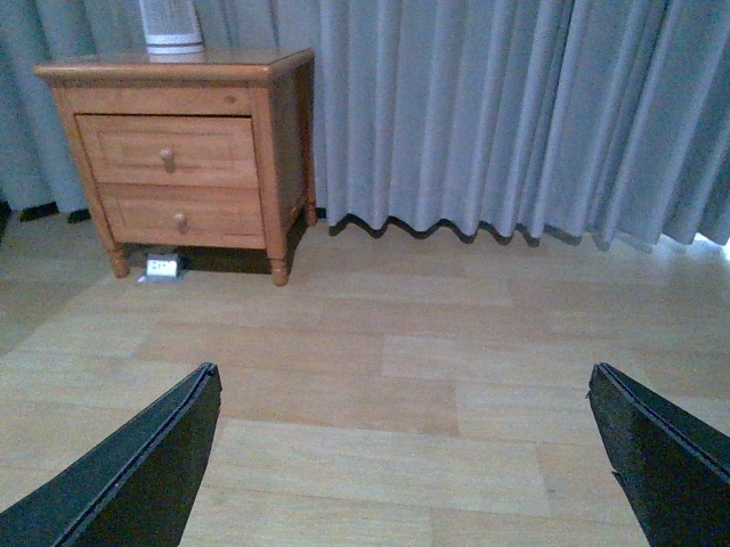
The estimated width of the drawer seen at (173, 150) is 5.6 inches.
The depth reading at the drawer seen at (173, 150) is 36.5 inches.
